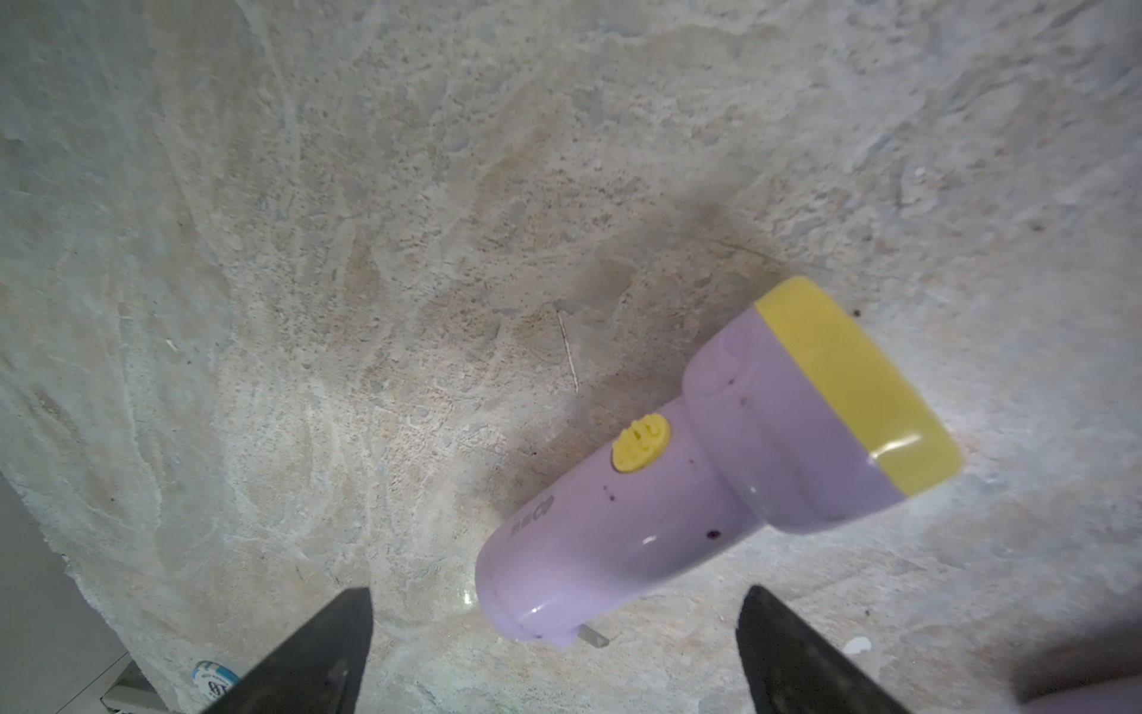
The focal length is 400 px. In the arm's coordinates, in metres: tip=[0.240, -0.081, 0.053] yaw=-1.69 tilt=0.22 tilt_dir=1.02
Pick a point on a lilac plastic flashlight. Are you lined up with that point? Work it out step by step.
Lilac plastic flashlight: pixel (799, 437)
Spot straight below the gripper: (565, 556)
Gap right in the picture ~ 0.047 m
Gap up in the picture ~ 0.043 m
Picture right, in the arm's axes = (cos(yaw), sin(yaw)) = (cos(-1.69), sin(-1.69)) = (-0.119, -0.993)
Picture up, in the arm's axes = (-sin(yaw), cos(yaw)) = (0.993, -0.119)
Move = gap right * picture right + gap up * picture up = 0.047 * (-0.119, -0.993) + 0.043 * (0.993, -0.119) = (0.037, -0.052) m
Goal = tip + move = (0.240, -0.081) + (0.037, -0.052) = (0.277, -0.133) m
Distance to move = sqrt(0.037**2 + (-0.052)**2) = 0.064 m
Lined up (within 0.02 m)? 0.064 >= 0.02, so no
